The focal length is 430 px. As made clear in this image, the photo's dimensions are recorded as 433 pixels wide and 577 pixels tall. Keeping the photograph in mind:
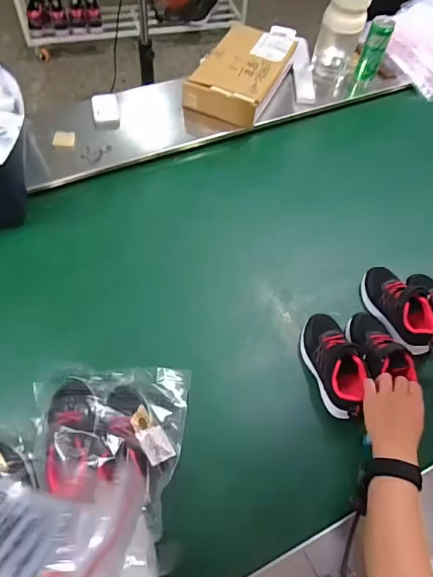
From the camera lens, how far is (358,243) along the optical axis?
1055mm

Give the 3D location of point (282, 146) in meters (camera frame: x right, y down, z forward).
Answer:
(0.161, -0.351, 1.055)

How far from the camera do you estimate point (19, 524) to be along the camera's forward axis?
0.473 metres

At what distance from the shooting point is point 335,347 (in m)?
0.669

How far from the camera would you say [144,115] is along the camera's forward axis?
0.989 metres

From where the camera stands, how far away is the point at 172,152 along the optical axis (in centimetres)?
98.9

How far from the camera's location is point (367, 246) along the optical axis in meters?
1.041

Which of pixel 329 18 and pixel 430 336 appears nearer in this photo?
pixel 430 336

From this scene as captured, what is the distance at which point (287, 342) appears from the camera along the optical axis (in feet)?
2.472

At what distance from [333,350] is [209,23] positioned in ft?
7.479

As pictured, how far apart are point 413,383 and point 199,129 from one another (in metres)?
0.713

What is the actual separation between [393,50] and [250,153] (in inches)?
20.50

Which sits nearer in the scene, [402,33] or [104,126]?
[104,126]

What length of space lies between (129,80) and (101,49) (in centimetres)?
32.5

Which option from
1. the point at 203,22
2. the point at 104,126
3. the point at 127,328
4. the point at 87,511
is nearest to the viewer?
the point at 87,511

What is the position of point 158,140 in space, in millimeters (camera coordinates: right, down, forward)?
(-134, -341, 974)

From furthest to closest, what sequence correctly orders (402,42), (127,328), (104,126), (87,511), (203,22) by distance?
1. (203,22)
2. (402,42)
3. (127,328)
4. (104,126)
5. (87,511)

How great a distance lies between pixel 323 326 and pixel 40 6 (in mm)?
2115

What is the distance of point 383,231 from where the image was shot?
3.364 ft

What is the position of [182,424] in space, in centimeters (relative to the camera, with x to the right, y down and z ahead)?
(-5.3, 21.0, 65.9)

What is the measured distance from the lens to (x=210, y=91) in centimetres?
94.2

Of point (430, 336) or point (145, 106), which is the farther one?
point (145, 106)

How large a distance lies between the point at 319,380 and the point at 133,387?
0.982 ft
